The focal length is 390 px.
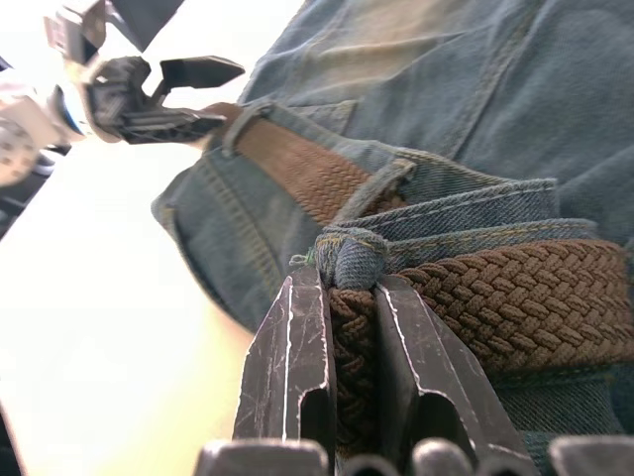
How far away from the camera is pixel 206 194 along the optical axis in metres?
0.245

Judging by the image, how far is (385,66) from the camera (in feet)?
0.846

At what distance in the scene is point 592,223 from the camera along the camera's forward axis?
11.3 cm

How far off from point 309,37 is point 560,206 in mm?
288

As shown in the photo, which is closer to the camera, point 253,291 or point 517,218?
point 517,218

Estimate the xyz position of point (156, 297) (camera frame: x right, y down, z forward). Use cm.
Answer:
(-12.2, 4.3, 28.9)

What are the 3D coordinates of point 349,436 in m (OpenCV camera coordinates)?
(0.006, 0.038, 0.074)

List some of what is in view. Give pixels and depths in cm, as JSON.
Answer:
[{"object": "belt", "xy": [515, 298], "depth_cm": 8.9}]

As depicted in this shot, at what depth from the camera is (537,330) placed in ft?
0.282

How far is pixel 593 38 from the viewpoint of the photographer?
0.166m

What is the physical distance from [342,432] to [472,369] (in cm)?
2.8

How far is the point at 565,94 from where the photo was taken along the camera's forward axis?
0.533ft

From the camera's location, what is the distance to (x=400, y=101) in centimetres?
22.8

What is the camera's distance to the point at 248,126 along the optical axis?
0.929 feet

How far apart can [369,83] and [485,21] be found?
0.076 meters

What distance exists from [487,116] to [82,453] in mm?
308

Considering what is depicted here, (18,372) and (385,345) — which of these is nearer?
(385,345)

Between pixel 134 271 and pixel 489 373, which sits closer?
pixel 489 373
